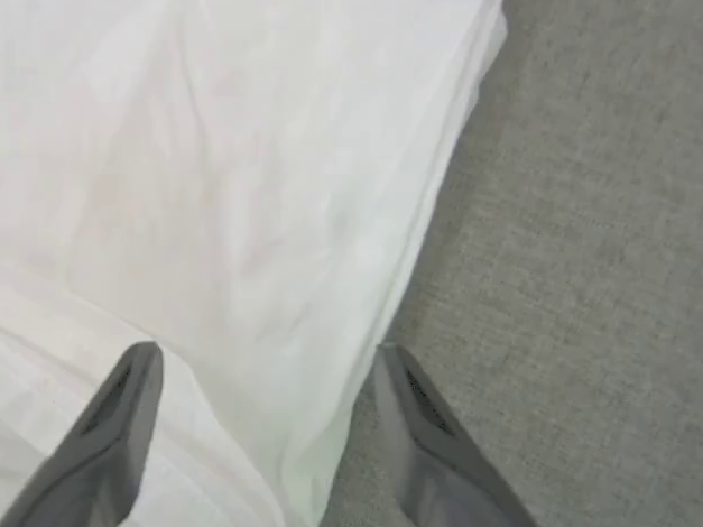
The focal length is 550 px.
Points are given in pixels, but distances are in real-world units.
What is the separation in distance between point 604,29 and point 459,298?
0.272 ft

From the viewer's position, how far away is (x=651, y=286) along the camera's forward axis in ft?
0.499

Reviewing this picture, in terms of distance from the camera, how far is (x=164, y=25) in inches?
6.83

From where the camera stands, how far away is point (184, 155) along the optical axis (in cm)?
16.8

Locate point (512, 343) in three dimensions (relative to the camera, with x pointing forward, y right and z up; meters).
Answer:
(0.150, 0.041, -0.021)

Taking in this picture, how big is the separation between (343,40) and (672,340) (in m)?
0.122

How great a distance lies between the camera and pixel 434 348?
5.98 inches

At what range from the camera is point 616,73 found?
0.164m

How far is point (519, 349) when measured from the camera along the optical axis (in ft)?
0.491

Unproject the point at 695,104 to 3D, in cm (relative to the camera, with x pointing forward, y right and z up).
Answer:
(16.1, 8.8, 4.0)

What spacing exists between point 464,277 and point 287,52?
86 mm

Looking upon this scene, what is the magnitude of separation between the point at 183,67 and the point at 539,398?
0.459ft

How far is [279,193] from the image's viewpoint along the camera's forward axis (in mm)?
164

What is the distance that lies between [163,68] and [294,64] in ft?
0.132

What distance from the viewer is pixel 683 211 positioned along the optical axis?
0.511ft

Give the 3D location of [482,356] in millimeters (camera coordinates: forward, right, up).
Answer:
(150, 34, -25)

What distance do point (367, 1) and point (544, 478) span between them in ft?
0.471

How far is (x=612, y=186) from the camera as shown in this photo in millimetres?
158
